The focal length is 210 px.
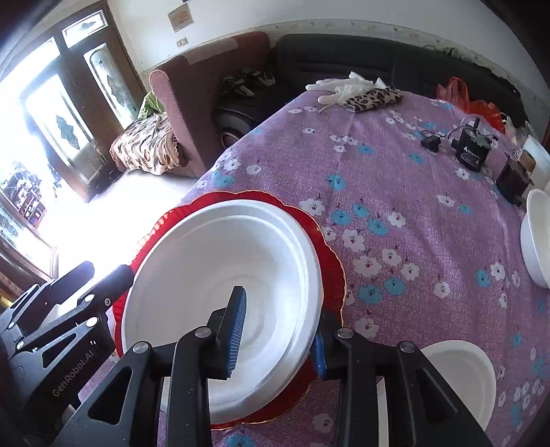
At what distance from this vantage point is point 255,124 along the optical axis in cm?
106.9

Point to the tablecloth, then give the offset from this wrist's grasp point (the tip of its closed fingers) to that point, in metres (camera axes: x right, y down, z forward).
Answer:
(395, 172), offset (0.164, -0.124, 0.109)

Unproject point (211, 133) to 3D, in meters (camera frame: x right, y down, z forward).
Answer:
(-0.387, -0.663, 1.193)

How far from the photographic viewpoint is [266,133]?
1.055 feet

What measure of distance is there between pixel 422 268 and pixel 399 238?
0.040 meters

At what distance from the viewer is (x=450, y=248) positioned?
0.546 feet

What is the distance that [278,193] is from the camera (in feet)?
0.810

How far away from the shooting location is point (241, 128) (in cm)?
110.6

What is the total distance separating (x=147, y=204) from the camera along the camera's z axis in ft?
5.083

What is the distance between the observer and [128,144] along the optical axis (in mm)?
1563

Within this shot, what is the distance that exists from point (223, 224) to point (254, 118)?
3.652 feet

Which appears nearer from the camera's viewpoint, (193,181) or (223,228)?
(223,228)

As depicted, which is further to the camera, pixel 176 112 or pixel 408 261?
pixel 176 112

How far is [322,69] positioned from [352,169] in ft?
4.151

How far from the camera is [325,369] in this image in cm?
6.4

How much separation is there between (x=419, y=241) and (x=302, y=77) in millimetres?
1408

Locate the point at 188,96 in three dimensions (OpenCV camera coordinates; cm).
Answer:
(-46.1, -78.4, 91.5)

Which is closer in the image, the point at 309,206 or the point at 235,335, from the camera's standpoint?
the point at 235,335
